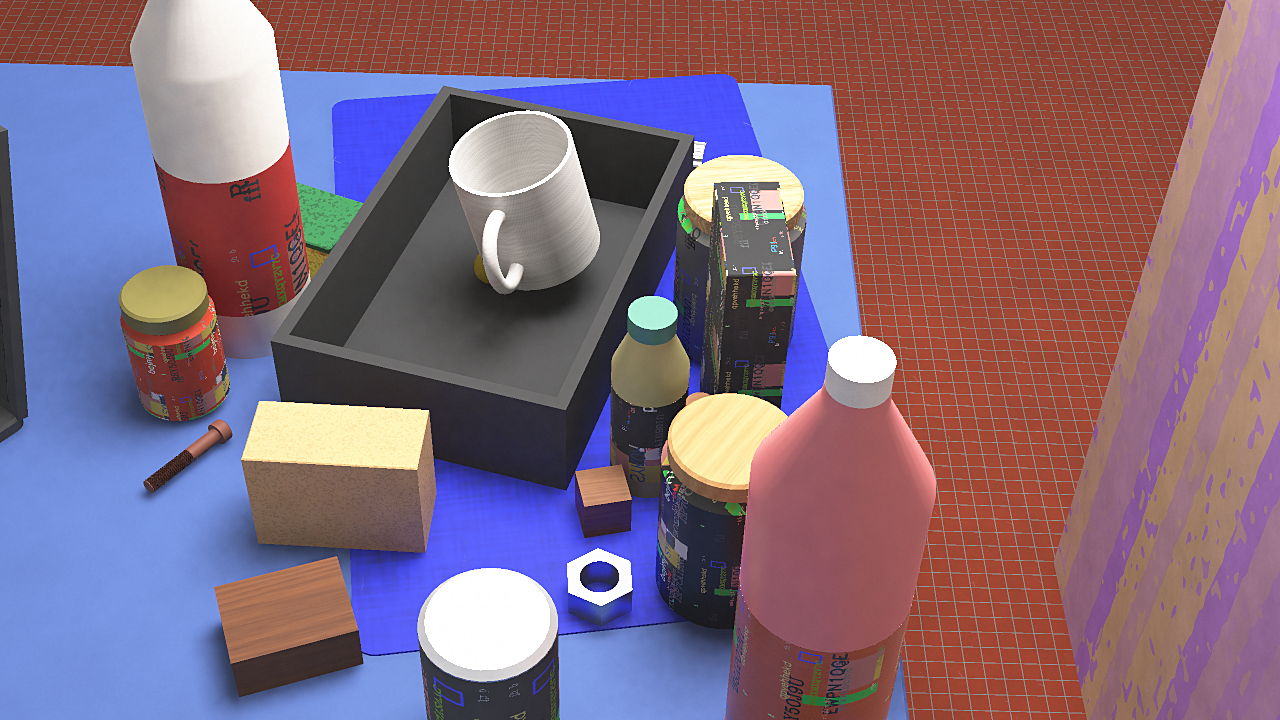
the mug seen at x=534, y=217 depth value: 113 centimeters
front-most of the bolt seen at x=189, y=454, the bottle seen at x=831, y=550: the bottle
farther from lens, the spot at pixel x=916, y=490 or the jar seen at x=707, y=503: the jar seen at x=707, y=503
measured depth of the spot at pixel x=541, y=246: 115 centimeters
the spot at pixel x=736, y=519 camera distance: 94 centimeters
